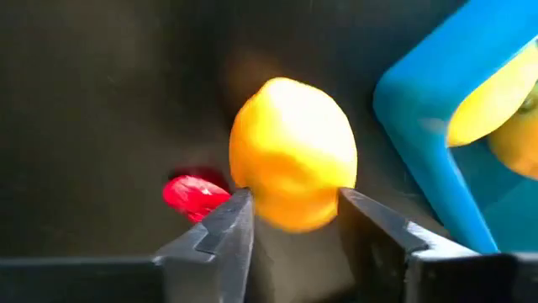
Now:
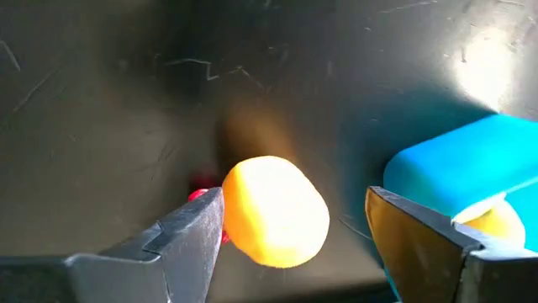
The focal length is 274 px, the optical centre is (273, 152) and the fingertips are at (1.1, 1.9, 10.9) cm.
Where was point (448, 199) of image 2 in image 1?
[438, 105]
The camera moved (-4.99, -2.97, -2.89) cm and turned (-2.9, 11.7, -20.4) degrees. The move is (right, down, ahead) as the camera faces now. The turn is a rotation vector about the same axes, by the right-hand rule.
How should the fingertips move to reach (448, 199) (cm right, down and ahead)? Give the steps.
Same point in image 1: (438, 105)
Lens distortion: small
Without the rotation = (438, 105) rotated by (2.9, -11.7, 20.4) degrees = (378, 142)
Parallax in x = 378 - 448 = -70 px
Pixels from centre = 378 - 273 = 105 px
Depth = (focal length · move right - pixels from centre · move ahead) / parallax = (274 · (-4.99) - 105 · (-2.89)) / (-70) = (-1367.26 - (-303.45)) / (-70) = -1063.81 / (-70) = 15.2 cm
Right of the camera = (x - centre x) · depth / focal length = (448 - 273) · 15.2 / 274 = 9.7 cm
Down from the camera = (y - centre y) · depth / focal length = (199 - 152) · 15.2 / 274 = 2.6 cm
Offset = (right, down, depth) - fingertips = (9.7, 2.6, 15.2) - (1.1, 1.9, 10.9) = (8.6, 0.7, 4.3) cm
Between the fingers? no
